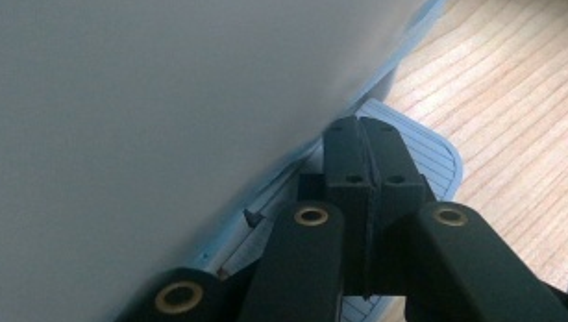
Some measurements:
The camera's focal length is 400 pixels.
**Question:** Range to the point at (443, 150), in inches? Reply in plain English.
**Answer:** The camera sees the point at (443, 150) at a depth of 4.4 in.

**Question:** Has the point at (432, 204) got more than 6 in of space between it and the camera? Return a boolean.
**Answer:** False

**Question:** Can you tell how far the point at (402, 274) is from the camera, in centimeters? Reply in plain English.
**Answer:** The point at (402, 274) lies at roughly 7.7 cm from the camera.

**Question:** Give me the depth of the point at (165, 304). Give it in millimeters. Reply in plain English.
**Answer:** In this image, the depth of the point at (165, 304) is roughly 59 mm.

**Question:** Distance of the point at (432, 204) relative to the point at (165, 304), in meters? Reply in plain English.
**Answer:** The point at (432, 204) lies at a distance from the point at (165, 304) of about 0.046 m.

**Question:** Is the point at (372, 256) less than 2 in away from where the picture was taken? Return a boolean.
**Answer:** False

